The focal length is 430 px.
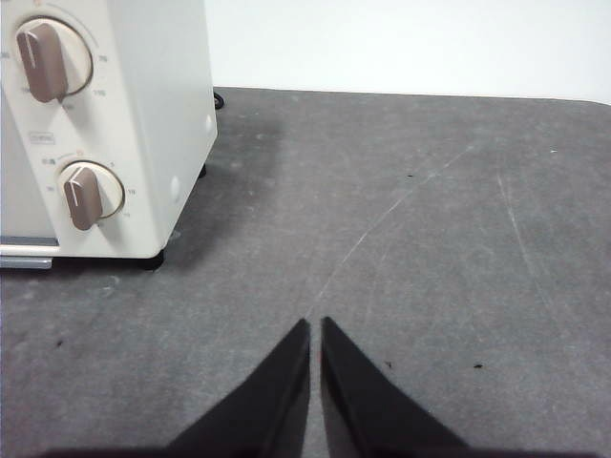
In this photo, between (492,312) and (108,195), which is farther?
(492,312)

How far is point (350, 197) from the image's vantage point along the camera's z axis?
40.8cm

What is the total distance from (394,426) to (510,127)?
0.59m

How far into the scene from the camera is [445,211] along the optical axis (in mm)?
394

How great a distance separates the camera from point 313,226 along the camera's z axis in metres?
0.36

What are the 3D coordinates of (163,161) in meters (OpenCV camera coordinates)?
(-0.096, -0.042, 0.277)

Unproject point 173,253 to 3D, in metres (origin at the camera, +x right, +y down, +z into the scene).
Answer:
(-0.106, 0.020, 0.328)

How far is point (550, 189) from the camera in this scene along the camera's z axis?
0.44 metres

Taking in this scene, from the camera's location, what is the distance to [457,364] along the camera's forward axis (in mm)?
253

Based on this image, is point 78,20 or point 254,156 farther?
point 254,156

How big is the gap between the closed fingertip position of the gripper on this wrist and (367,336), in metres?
0.15

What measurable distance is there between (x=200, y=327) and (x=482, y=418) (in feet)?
0.55

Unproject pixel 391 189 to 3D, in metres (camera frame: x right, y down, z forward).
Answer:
(0.078, -0.038, 0.425)

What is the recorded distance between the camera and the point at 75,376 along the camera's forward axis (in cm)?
23.6

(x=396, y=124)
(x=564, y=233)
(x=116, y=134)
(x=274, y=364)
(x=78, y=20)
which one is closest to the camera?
(x=274, y=364)

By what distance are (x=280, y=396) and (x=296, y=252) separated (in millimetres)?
256

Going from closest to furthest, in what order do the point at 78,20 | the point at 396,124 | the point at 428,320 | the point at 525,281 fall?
the point at 78,20, the point at 428,320, the point at 525,281, the point at 396,124

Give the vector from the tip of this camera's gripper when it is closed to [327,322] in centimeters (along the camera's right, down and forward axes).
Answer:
(0.3, -0.3, -0.3)

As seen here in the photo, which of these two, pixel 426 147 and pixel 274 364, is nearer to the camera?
pixel 274 364

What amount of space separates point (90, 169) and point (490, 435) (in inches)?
10.03

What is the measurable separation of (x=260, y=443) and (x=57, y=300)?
269 millimetres

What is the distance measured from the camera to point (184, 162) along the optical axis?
0.32m

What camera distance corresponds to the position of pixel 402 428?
6.9 centimetres

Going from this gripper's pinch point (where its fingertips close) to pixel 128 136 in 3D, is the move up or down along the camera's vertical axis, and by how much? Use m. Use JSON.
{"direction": "up", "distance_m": 0.079}

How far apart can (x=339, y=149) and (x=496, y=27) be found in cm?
32.7

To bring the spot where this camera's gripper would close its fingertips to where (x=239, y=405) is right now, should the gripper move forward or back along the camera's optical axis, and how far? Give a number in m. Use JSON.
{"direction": "back", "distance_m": 0.046}

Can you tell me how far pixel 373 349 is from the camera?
0.26 metres
